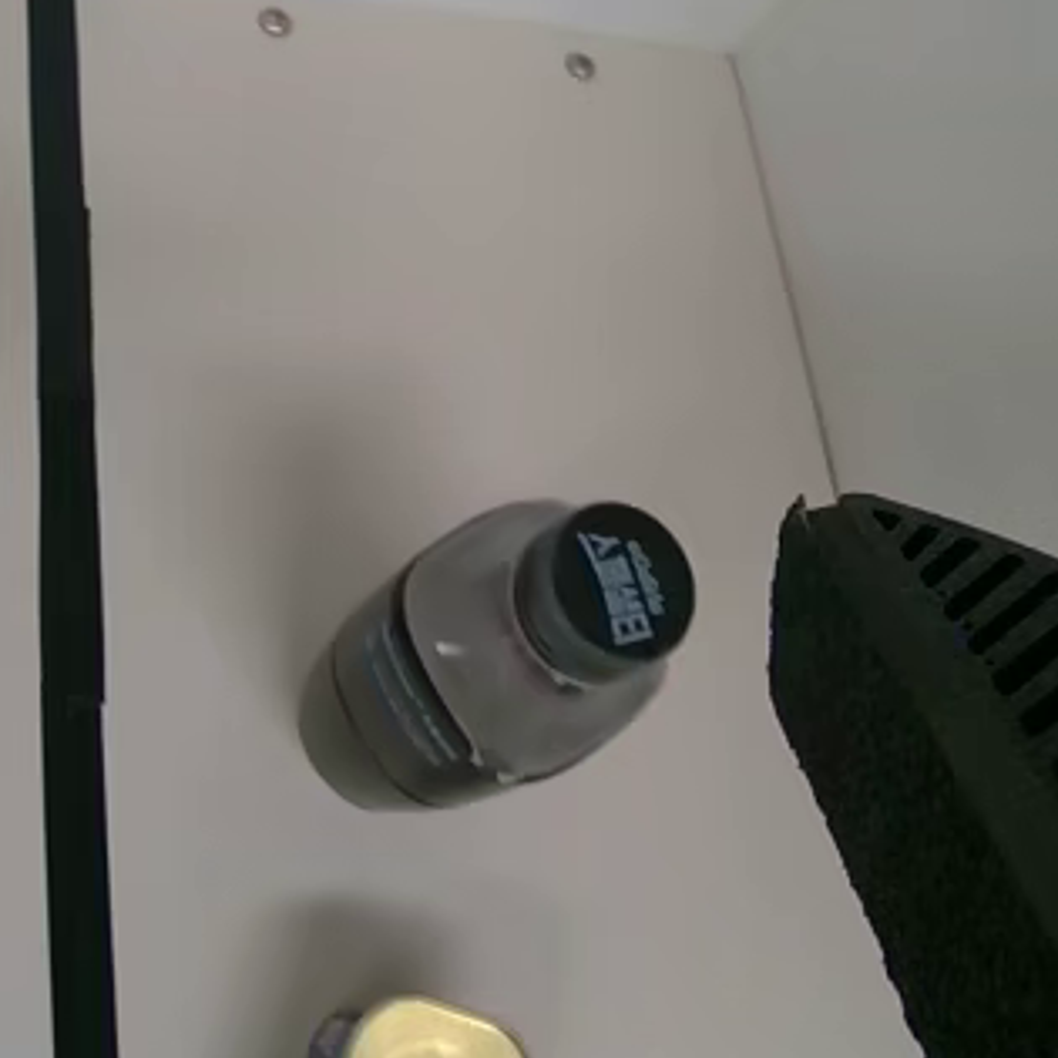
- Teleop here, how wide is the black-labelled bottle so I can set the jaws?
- 6.4 centimeters
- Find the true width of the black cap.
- 4.1 centimeters
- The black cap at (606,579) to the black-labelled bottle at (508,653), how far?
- 3.1 centimeters
